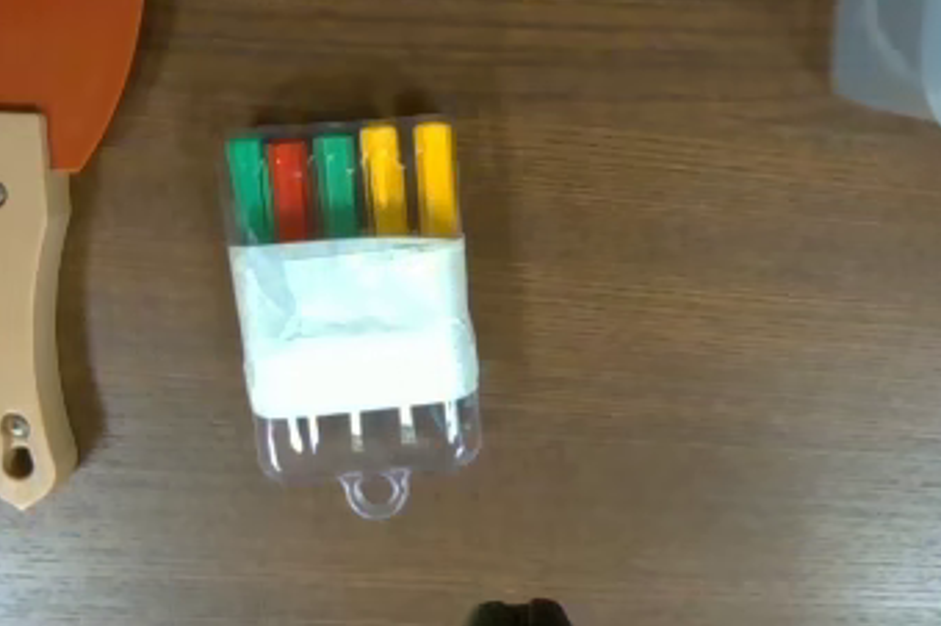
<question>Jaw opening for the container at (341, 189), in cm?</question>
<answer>Approximately 6.8 centimetres.</answer>
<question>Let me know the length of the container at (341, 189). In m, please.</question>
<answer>Approximately 0.126 metres.</answer>
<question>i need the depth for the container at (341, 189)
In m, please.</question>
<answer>Approximately 0.273 metres.</answer>
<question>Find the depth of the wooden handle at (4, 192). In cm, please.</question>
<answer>Approximately 27.2 centimetres.</answer>
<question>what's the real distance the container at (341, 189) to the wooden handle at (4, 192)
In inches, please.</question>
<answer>Approximately 4.1 inches.</answer>
